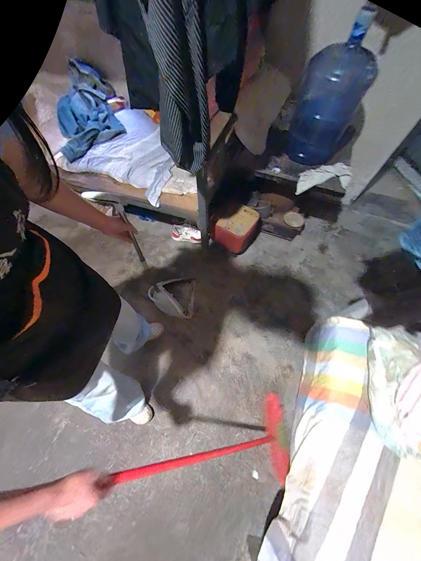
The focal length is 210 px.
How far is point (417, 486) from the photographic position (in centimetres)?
59.3

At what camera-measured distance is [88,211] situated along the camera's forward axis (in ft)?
1.81

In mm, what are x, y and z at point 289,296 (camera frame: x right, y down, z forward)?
(529, 108, 1377)

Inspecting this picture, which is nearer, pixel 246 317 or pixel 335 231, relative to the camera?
pixel 246 317

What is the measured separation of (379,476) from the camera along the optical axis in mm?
609

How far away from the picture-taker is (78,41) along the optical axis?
1.25 m

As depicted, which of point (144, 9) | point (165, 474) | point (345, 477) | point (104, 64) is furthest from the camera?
point (104, 64)

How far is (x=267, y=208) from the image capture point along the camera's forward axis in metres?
1.37

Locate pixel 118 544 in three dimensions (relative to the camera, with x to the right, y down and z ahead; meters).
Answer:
(-0.391, 1.125, 0.867)

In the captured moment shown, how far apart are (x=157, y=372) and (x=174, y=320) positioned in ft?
1.03

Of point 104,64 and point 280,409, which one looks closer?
point 280,409

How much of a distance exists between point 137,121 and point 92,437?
1.87m

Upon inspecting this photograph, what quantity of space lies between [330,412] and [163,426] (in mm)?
797

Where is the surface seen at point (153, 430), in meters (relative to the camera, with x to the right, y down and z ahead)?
(-0.293, 0.764, 1.042)

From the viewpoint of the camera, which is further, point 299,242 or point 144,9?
point 299,242

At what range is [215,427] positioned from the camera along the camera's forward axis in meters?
1.04

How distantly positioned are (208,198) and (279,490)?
4.500ft

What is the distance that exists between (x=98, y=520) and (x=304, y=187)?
1794mm

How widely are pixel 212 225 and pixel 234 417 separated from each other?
1.13 metres

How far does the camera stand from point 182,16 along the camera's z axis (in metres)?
0.42

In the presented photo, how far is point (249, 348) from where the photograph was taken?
3.961ft

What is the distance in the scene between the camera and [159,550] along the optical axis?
33.80 inches

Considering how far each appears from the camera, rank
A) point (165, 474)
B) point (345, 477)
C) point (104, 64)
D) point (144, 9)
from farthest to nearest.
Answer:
1. point (104, 64)
2. point (165, 474)
3. point (345, 477)
4. point (144, 9)
